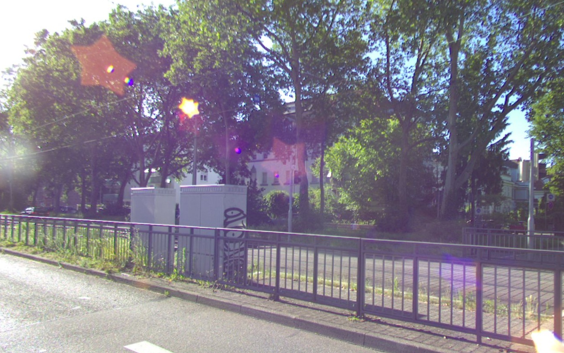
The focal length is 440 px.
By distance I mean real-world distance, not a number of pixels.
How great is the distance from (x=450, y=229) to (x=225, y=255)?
16.5 m

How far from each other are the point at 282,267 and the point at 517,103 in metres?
18.2

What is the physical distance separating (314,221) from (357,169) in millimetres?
18124

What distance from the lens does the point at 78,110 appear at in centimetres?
3587

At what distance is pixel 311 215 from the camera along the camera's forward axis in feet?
90.6

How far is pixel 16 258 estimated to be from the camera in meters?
12.2

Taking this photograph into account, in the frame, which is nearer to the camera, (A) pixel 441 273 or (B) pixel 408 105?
(A) pixel 441 273

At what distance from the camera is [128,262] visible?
9.27 m

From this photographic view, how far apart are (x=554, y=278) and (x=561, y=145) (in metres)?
34.4

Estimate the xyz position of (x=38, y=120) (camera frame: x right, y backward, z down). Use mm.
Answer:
(-20898, -39894, -4606)

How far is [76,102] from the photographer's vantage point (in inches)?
1426

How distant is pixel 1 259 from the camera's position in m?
12.1

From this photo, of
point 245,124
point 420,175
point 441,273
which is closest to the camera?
point 441,273

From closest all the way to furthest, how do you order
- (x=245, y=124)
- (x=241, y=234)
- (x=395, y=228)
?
1. (x=241, y=234)
2. (x=395, y=228)
3. (x=245, y=124)

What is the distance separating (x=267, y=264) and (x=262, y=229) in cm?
491

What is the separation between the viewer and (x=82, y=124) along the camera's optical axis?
119ft

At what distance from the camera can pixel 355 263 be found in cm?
1123

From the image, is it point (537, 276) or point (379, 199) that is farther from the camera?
point (379, 199)

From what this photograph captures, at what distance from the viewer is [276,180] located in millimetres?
58958

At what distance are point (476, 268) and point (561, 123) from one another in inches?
1271

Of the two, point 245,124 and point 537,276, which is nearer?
point 537,276

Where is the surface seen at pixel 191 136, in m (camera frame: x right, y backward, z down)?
(-8.84, -44.72, -3.81)

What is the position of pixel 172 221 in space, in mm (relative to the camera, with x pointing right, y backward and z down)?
(-2291, -9449, 925)
